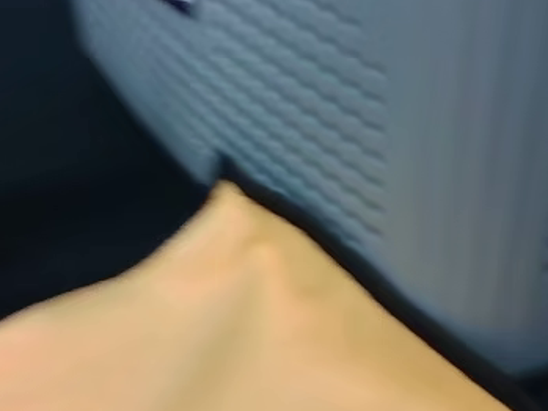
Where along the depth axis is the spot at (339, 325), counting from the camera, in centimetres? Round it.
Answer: 35 centimetres
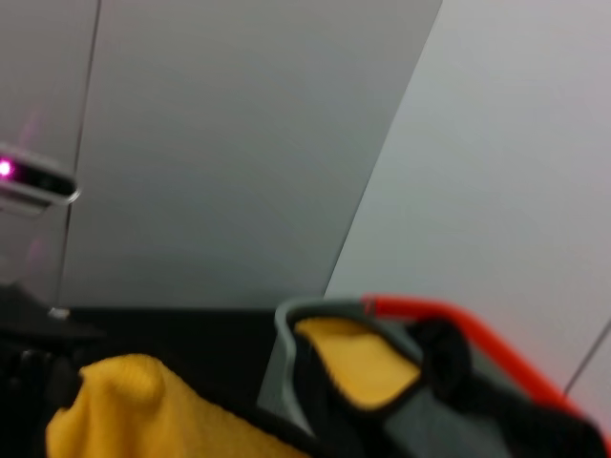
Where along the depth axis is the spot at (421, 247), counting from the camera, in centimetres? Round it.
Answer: 75 centimetres
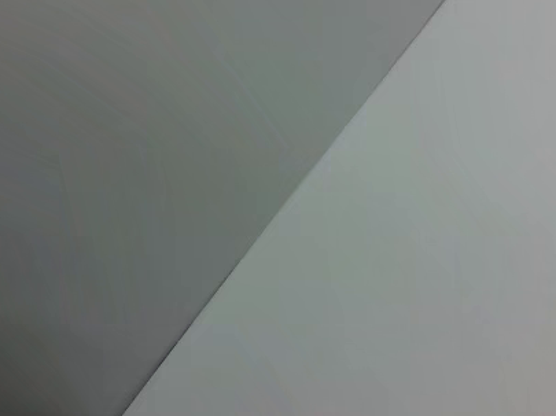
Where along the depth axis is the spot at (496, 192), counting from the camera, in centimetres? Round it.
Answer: 60 centimetres
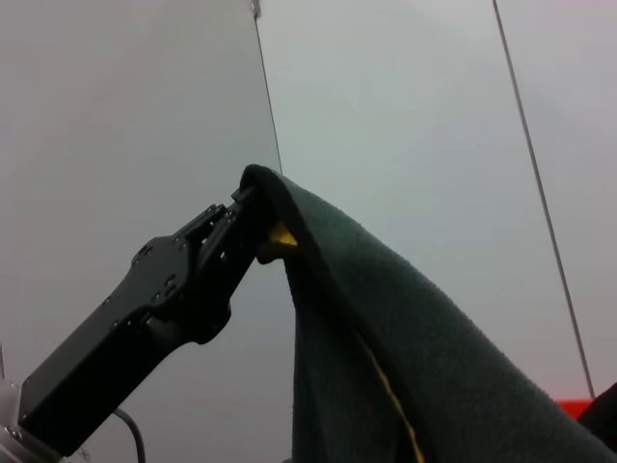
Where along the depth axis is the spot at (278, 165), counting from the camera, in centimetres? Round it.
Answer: 87 centimetres
